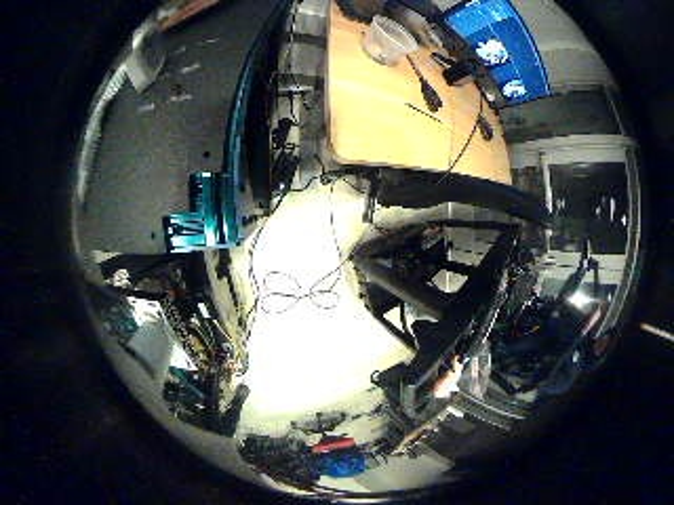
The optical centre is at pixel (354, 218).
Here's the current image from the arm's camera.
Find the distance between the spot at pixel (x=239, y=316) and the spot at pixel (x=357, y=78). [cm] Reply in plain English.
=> 126.7 centimetres or so.
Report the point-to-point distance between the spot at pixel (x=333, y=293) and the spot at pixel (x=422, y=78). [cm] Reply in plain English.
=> I'd say 127.8 centimetres.
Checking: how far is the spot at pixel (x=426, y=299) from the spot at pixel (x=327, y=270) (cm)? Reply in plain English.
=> About 75.2 centimetres.
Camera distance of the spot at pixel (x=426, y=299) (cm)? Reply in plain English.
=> Estimated at 45.3 centimetres.
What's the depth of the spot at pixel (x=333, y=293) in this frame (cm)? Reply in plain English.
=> Roughly 108.3 centimetres.
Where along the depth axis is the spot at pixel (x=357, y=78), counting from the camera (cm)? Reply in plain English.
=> Around 24.9 centimetres.
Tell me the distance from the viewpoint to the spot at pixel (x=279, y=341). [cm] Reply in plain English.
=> That's 88.0 centimetres.
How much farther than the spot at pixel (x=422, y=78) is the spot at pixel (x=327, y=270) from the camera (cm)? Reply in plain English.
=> 71.6 centimetres, approximately.
